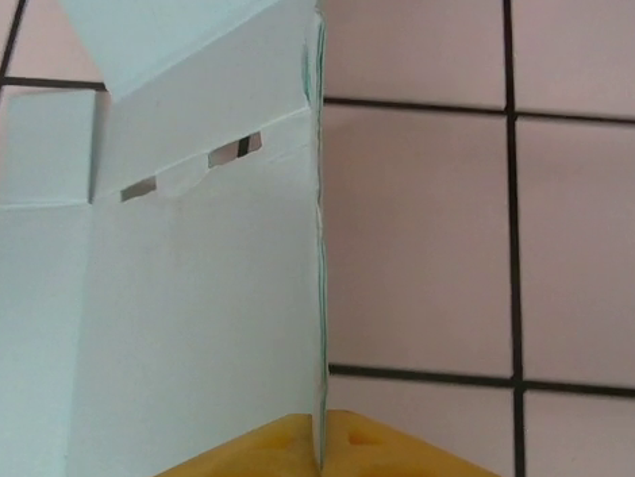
depth from camera for point x=535, y=366
Use centimeters.
Answer:
Close to 17.8 cm.
Which is the more faraway one, point x=129, y=207 or point x=301, y=139?
Answer:
Point x=129, y=207 is more distant.
Find the real distance, not the image one, between point x=6, y=291 and point x=535, y=366. Use centimeters.
Answer:
That's roughly 18.3 cm.
